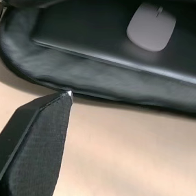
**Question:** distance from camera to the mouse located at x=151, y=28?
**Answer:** roughly 342 mm

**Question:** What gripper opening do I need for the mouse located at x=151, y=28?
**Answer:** roughly 55 mm

